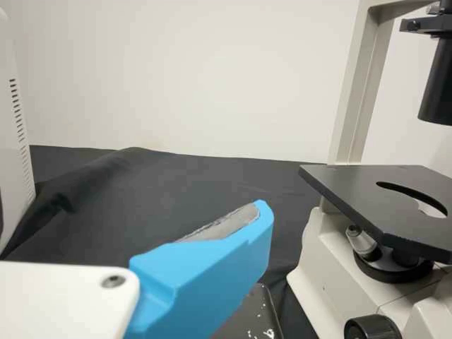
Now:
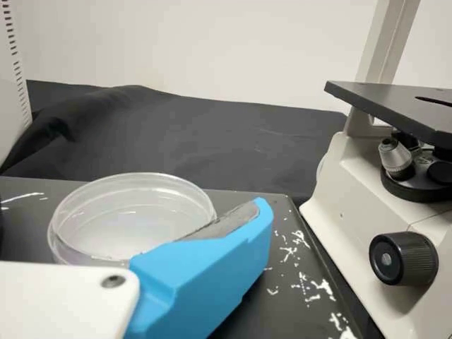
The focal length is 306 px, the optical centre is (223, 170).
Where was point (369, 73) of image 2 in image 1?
[338, 155]
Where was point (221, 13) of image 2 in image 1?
[212, 82]
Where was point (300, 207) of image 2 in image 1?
[287, 276]
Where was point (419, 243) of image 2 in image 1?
[385, 328]
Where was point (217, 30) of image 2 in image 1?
[209, 96]
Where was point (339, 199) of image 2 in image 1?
[321, 272]
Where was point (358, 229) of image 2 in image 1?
[338, 305]
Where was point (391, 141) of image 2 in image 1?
[356, 228]
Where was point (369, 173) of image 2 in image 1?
[343, 249]
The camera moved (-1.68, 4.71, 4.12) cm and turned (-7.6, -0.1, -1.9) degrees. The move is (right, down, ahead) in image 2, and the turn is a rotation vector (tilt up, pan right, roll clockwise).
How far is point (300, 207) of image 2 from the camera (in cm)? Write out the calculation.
Match in image 1: (287, 276)
Lens distortion: small
Without the rotation = (287, 276) rotated by (7.6, 0.1, 1.9) degrees = (282, 234)
Parallax in y = 234 − 207 = 27 px
Pixels from centre = 234 − 170 = 64 px
Depth = (focal length × move down − pixels from centre × move ahead) ÷ parallax = (306 × 4.71 − 64 × 4.12) ÷ 27 = (1441.26 − 263.68) ÷ 27 = 1177.58 ÷ 27 = 43.6 cm
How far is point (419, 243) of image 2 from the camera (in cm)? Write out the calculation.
Match in image 1: (385, 328)
Lens distortion: small
Without the rotation = (385, 328) rotated by (7.6, 0.1, 1.9) degrees = (372, 285)
Parallax in x = 372 − 419 = -47 px
Pixels from centre = 372 − 223 = 149 px
Depth = (focal length × move right − pixels from centre × move ahead) ÷ parallax = (306 × (-1.68) − 149 × 4.12) ÷ (-47) = (-514.08 − 613.88) ÷ (-47) = -1127.96 ÷ (-47) = 24.0 cm
